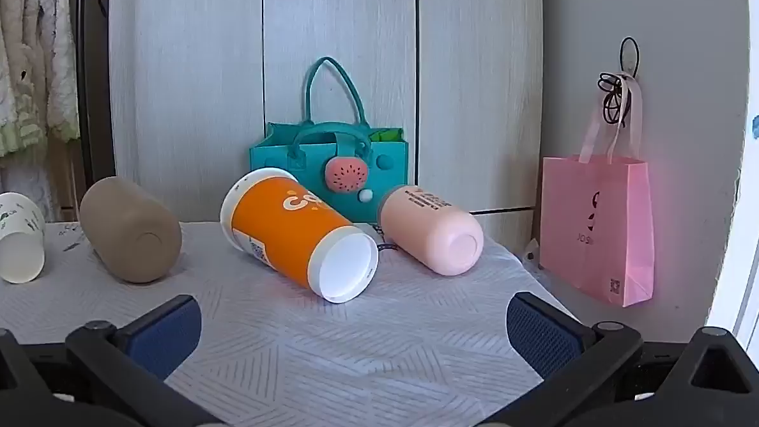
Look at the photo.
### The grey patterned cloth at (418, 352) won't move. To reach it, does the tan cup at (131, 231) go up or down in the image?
Down

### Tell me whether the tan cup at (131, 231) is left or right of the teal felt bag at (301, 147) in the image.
Left

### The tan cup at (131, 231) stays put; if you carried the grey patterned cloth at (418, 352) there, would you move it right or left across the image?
Left

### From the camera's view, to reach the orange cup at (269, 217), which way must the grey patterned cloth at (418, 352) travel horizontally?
Left

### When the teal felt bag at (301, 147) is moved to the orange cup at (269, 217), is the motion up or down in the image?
Down

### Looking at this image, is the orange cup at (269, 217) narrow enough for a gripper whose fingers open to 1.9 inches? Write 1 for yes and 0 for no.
0

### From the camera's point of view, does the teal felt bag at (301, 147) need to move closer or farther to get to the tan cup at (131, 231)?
Closer

